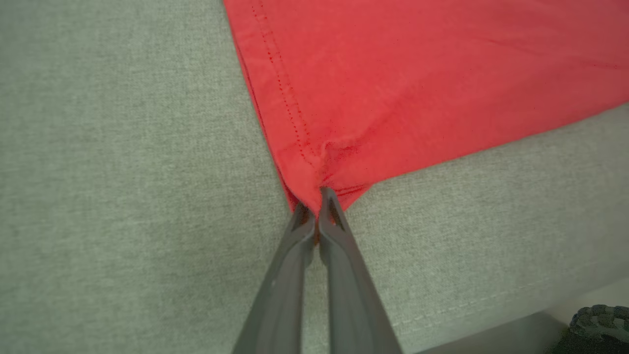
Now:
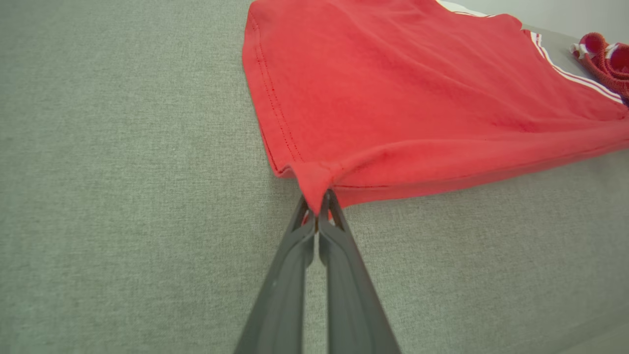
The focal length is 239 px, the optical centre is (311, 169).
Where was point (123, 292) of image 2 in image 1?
[72, 214]
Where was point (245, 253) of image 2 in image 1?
[230, 158]
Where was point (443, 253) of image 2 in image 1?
[493, 153]
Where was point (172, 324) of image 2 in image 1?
[139, 251]
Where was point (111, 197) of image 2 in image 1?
[50, 100]
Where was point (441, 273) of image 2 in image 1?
[492, 178]
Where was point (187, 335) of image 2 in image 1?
[161, 264]
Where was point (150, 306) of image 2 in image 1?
[109, 230]
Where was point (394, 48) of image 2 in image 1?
out of view
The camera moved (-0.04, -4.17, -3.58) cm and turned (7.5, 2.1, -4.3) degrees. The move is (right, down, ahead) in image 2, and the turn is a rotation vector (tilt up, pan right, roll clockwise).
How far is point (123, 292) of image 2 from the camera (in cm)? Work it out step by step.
In image 1: (72, 214)
Lens distortion: too large to triangulate
Estimated depth ~ 11.7 cm
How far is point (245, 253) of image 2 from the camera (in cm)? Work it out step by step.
In image 1: (230, 158)
Lens distortion: small
Corrected for the turn = (230, 158) rotated by (-7.5, -2.1, 4.3) degrees = (220, 183)
Parallax in y = 183 - 253 = -70 px
Pixels from centre = 183 - 169 = 14 px
Depth = (focal length * move down - pixels from centre * move ahead) / parallax = (239 * (-4.17) - 14 * (-3.58)) / (-70) = (-996.63 - (-50.12)) / (-70) = -946.51 / (-70) = 13.5 cm
